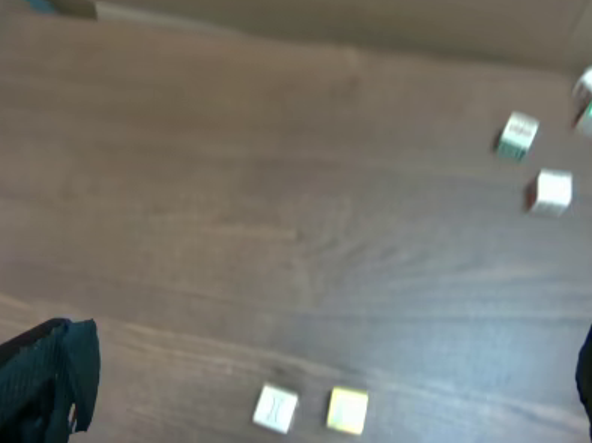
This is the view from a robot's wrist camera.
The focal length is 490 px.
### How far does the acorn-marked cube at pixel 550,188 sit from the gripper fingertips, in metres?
0.445 m

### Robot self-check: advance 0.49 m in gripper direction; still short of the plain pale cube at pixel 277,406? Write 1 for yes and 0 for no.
0

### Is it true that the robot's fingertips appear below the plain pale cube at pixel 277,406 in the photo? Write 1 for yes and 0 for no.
0

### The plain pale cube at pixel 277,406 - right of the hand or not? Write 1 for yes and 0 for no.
0

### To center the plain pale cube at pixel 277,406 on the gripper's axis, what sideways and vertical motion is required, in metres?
left 0.035 m, then down 0.276 m

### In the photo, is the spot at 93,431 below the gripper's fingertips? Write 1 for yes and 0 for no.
1

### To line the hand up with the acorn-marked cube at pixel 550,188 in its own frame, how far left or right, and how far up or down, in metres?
right 0.226 m, then down 0.148 m

